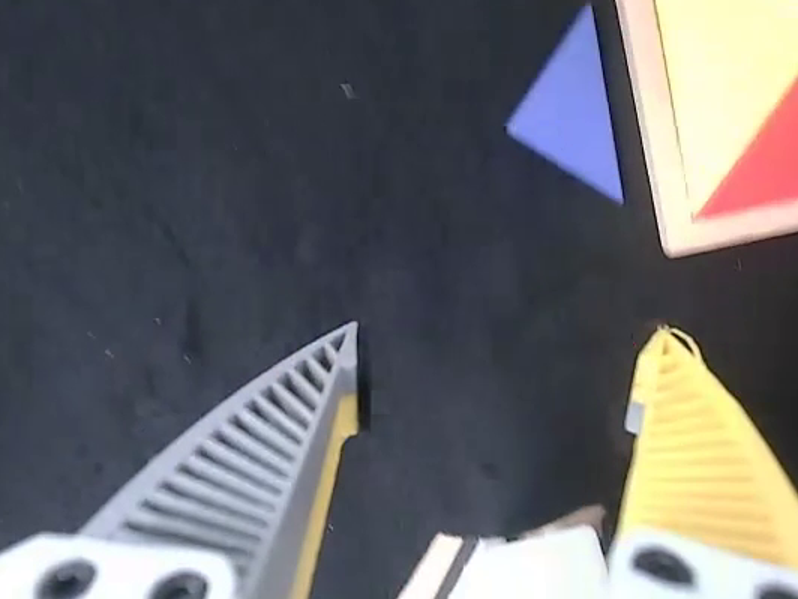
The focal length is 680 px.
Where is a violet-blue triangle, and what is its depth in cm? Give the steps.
Location: (576, 113)
Edges: (509, 119), (608, 103)
Span in pixels = √((608 − 509)² + (119 − 103)²) = 100 px
Real span ≈ 3.3 cm
Distance = focal length × real span ÷ span in pixels = 680 × 3.3 ÷ 100 = 22.4 cm
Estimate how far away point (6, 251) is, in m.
0.26
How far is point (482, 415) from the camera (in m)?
0.26
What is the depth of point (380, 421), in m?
0.26
